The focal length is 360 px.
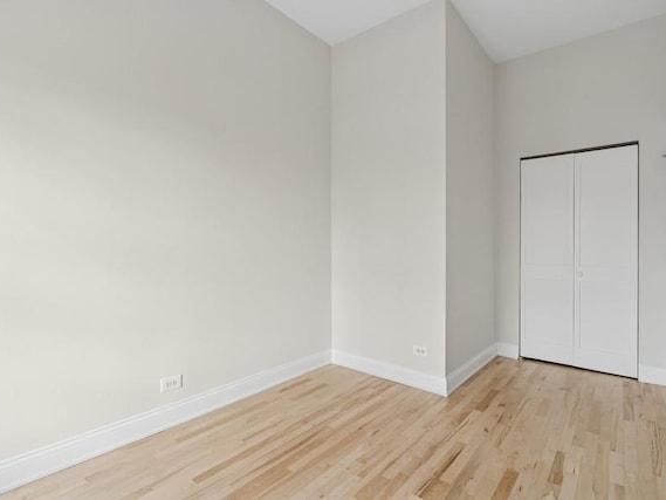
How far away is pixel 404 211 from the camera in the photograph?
10.8 ft

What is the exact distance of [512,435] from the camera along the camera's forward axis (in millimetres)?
2350

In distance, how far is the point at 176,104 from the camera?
2.51 metres

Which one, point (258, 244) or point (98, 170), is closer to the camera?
point (98, 170)

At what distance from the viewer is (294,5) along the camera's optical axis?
3.16 m

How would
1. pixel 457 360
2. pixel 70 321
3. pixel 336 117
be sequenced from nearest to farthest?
pixel 70 321 < pixel 457 360 < pixel 336 117

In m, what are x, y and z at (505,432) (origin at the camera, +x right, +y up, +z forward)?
(1.14, -1.21, 2.38)

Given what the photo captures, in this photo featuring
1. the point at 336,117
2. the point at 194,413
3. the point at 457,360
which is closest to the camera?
the point at 194,413

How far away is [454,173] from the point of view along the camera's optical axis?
318 centimetres

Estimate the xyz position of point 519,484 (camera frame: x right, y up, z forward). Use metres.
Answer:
(0.97, -1.22, 1.88)

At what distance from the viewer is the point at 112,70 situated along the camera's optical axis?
2212 mm

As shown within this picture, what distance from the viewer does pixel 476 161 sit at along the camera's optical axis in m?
3.61

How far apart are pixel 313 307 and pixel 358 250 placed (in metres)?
0.73

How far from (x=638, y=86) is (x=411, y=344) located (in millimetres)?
3123

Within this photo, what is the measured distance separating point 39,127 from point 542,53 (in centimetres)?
439

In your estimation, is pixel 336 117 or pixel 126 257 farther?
pixel 336 117

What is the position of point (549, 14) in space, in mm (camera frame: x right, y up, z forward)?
(1926, 2090, 3198)

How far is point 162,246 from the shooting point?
8.04 feet

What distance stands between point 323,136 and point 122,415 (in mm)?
2898

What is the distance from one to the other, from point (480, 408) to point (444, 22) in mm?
3111

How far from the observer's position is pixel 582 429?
7.90 ft

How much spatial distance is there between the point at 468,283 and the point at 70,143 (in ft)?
10.6

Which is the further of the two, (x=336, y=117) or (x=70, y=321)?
(x=336, y=117)
